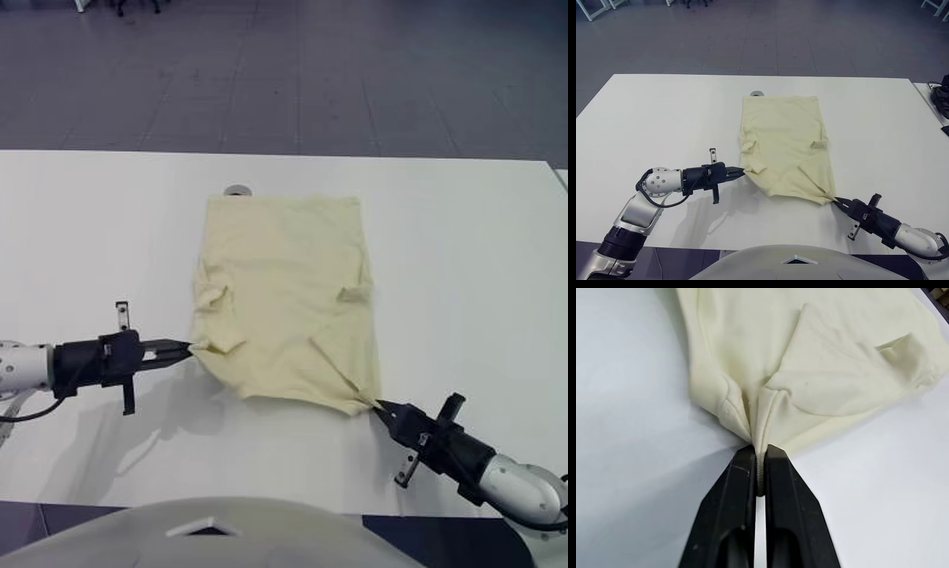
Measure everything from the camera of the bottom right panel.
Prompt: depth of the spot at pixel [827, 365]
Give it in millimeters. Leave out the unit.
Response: 138

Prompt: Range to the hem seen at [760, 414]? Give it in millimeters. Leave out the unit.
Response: 91

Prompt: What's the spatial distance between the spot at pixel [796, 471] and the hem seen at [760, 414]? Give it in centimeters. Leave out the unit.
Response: 3.6

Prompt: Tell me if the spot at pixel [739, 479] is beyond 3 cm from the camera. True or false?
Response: True

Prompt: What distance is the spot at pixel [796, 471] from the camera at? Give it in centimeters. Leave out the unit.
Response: 7.1

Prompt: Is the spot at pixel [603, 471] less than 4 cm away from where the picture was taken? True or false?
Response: False

